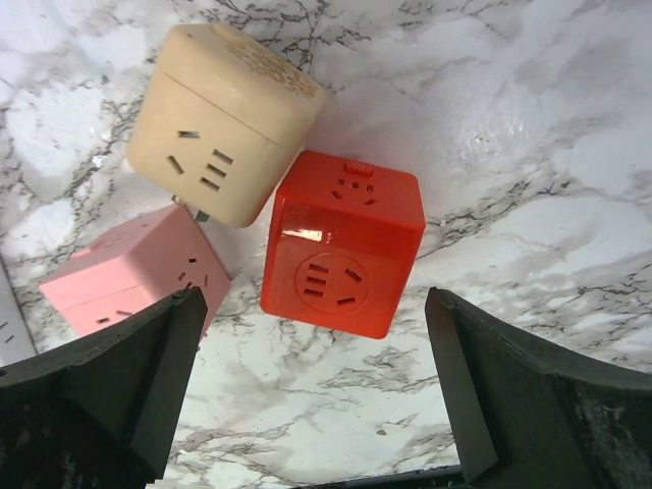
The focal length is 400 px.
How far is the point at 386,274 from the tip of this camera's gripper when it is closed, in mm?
32

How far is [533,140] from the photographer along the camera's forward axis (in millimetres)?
185

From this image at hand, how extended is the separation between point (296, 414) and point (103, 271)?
18.8cm

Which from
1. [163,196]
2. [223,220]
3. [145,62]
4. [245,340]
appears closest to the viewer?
[223,220]

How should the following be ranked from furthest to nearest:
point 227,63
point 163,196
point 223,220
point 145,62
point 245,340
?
point 245,340 → point 163,196 → point 145,62 → point 223,220 → point 227,63

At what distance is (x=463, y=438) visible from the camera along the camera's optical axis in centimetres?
11.2

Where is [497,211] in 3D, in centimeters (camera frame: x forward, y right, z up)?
(20.4, 8.6, 1.8)

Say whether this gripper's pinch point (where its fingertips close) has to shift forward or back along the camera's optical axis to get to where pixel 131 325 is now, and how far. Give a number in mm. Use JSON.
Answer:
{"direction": "back", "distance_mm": 44}

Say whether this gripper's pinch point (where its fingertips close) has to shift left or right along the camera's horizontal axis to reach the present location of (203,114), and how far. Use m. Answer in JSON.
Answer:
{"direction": "left", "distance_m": 0.038}

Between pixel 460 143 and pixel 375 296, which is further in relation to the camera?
pixel 460 143

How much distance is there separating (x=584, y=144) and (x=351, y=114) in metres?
0.108

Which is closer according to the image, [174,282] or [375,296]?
[375,296]

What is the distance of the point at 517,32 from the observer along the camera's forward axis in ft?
0.538

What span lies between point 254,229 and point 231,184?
7.7cm

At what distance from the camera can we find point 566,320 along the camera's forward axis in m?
0.231

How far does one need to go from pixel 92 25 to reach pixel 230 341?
0.195 metres

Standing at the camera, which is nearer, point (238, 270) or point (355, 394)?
point (238, 270)

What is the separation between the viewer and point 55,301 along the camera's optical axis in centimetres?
19.2

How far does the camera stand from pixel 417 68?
6.92 inches

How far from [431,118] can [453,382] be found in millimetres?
121

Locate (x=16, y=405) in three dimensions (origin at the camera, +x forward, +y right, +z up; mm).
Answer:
(63, -50, -25)

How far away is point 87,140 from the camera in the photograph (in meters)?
0.212

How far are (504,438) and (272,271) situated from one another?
0.350 ft

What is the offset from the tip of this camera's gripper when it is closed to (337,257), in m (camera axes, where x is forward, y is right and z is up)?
(0.009, 0.009, 0.016)

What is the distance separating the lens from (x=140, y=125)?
0.482 ft

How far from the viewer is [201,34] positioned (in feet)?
0.447

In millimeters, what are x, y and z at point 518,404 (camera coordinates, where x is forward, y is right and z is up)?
(78, 37, -31)
